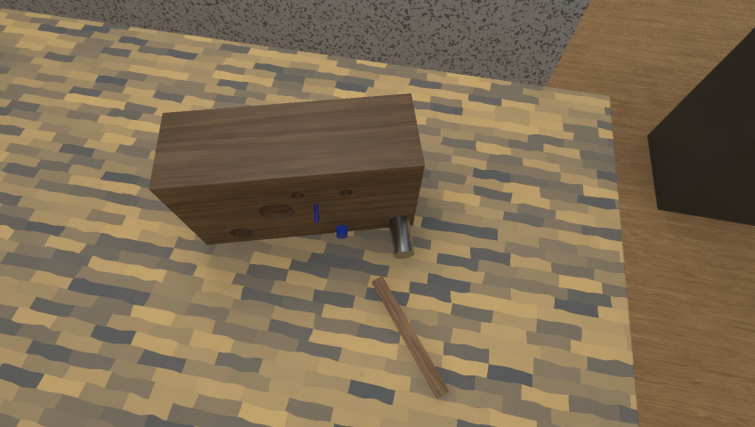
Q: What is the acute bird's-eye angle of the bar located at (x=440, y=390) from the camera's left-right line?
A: approximately 61 degrees
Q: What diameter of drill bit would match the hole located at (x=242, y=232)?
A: approximately 23 millimetres
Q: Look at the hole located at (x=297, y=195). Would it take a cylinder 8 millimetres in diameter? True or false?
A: true
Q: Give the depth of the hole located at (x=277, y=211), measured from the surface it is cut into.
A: approximately 7 millimetres
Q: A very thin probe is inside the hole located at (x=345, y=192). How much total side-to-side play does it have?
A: approximately 12 millimetres
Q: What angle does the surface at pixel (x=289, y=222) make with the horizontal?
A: approximately 90 degrees
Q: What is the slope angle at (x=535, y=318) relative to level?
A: approximately 0 degrees
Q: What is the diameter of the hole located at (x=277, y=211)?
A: approximately 32 millimetres
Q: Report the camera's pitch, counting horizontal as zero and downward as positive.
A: approximately 63 degrees
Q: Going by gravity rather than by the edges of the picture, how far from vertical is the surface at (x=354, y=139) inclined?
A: approximately 90 degrees
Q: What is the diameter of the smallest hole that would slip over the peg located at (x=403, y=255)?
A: approximately 21 millimetres
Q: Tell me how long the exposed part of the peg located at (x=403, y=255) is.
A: approximately 38 millimetres
